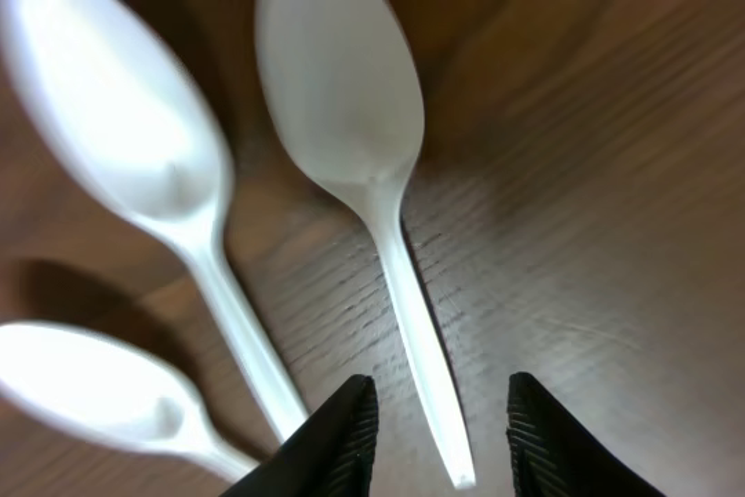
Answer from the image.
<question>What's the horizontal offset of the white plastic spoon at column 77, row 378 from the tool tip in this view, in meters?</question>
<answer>It comes to 0.107m to the left.</answer>
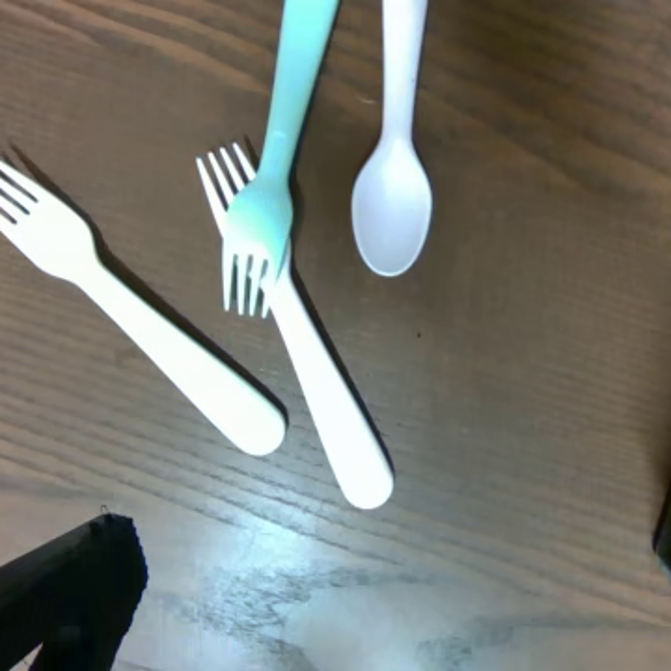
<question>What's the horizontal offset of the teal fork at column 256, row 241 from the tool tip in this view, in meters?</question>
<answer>It comes to 0.063m to the left.</answer>
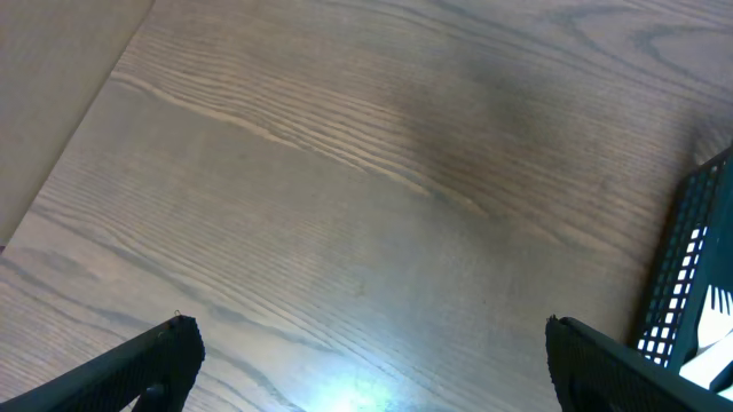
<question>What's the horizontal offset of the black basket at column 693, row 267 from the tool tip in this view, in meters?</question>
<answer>It comes to 0.250m to the right.</answer>
